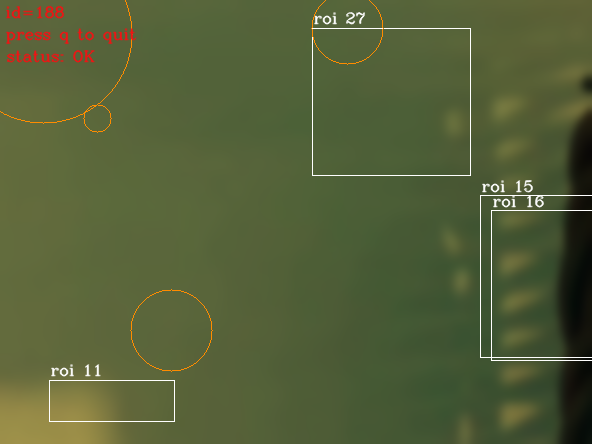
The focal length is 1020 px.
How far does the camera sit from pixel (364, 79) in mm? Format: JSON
{"result_mm": 176}
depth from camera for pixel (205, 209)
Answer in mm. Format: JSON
{"result_mm": 174}
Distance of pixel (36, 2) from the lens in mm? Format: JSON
{"result_mm": 172}
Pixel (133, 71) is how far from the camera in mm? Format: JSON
{"result_mm": 172}
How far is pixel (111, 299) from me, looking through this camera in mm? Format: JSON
{"result_mm": 173}
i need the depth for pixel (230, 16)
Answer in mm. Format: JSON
{"result_mm": 174}
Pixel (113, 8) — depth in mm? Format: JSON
{"result_mm": 172}
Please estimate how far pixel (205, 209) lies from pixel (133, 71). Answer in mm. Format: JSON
{"result_mm": 27}
